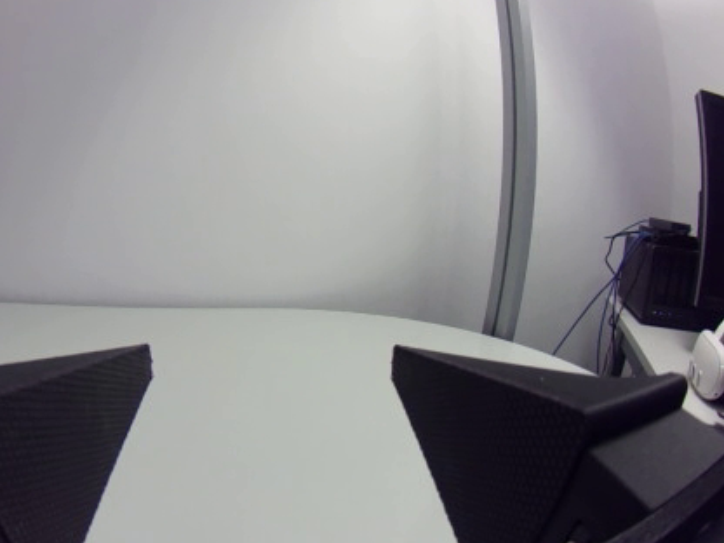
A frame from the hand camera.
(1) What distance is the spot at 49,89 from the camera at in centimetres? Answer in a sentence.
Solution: It's roughly 51.8 centimetres from the lens.
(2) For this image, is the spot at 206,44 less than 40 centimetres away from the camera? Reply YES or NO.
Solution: NO
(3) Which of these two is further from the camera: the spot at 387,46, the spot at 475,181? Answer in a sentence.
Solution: The spot at 475,181 is further.
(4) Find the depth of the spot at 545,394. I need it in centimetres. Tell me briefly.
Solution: 6.0 centimetres from the camera.
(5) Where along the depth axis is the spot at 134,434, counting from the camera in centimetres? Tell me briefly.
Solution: Roughly 32.5 centimetres from the viewpoint.
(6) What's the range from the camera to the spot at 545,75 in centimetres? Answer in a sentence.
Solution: The camera is 93.9 centimetres from the spot at 545,75.
